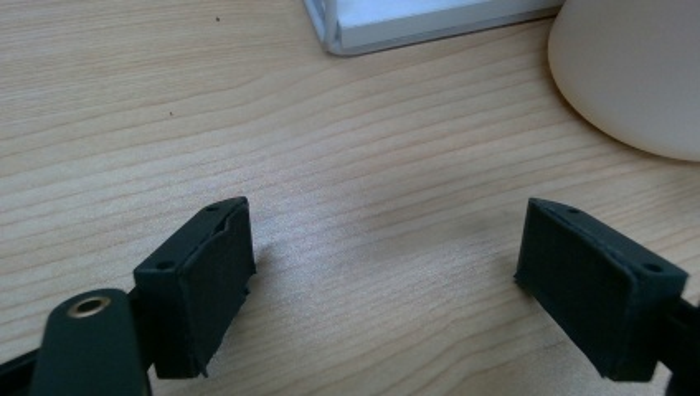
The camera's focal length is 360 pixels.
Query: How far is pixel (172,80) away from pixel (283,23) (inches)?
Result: 2.1
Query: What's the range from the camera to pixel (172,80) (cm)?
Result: 14.0
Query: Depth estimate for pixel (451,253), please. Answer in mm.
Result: 106
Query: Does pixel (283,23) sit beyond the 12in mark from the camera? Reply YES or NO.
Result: NO.
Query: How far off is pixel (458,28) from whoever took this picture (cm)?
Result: 14.9
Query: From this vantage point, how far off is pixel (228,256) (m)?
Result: 0.077
